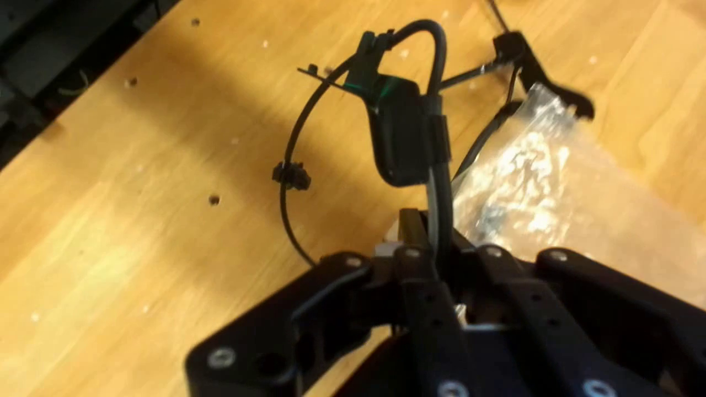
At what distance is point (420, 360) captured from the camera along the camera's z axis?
0.07 m

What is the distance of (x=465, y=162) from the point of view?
0.36m

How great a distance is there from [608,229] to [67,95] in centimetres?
50.1

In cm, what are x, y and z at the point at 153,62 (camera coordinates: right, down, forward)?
(-18.2, -12.5, 36.6)

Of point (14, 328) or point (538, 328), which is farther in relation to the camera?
point (14, 328)

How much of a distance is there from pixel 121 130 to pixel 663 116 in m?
0.50

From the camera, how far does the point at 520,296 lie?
0.320ft

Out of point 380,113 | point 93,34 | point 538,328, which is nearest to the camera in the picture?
point 538,328

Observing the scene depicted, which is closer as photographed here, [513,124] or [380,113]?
[380,113]

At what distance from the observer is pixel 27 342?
0.31 metres

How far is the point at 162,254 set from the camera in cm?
32.8

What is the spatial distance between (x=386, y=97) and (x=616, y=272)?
9.2cm

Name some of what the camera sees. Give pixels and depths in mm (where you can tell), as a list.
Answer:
- plastic bag [532,181]: 363 mm
- cable [443,192]

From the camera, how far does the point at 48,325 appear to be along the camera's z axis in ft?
1.02

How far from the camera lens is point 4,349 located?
305 mm

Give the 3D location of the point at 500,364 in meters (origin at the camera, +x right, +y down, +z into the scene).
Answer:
(0.030, 0.035, 0.085)

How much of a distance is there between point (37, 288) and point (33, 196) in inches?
2.96

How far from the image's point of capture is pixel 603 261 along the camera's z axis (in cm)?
35.1
